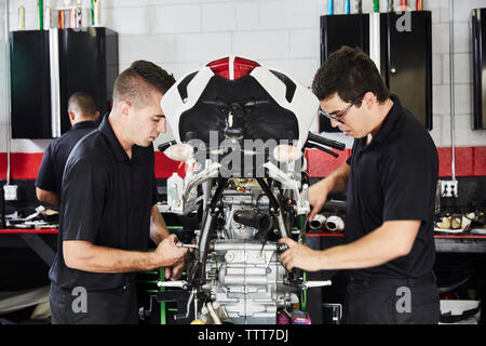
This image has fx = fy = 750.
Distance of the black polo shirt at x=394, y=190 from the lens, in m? 2.521 meters
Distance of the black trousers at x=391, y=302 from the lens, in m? 2.731 meters
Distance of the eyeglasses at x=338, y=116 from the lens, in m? 2.746 meters
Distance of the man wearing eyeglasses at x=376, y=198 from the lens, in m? 2.711 meters
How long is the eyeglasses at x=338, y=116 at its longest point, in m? 0.138 meters
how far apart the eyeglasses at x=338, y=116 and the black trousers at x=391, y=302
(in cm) 70.5 centimeters
